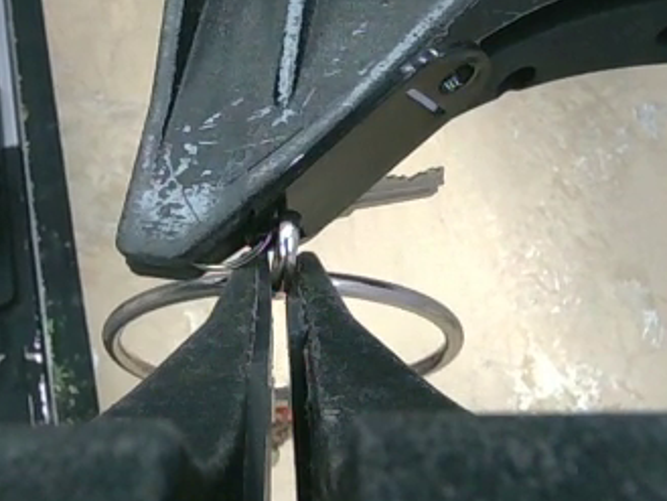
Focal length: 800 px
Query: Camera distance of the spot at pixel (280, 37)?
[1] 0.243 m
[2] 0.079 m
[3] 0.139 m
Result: [3]
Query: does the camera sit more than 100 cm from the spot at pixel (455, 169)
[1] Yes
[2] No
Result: [2]
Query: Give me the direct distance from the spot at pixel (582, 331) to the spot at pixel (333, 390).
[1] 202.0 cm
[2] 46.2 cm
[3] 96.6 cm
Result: [2]
